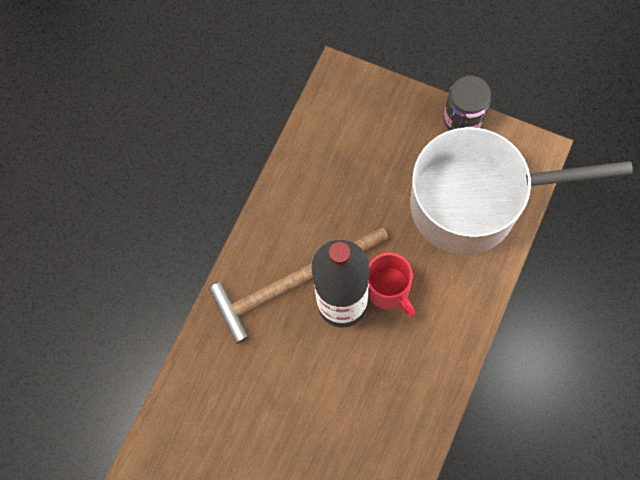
Looking through the camera, the bottle at (341, 282) is about 4.2 ft away.
The distance of the bottle at (341, 282) from the jar at (467, 103) is about 1.5 ft.
The pot at (480, 188) has a depth from the camera of 5.2 ft.
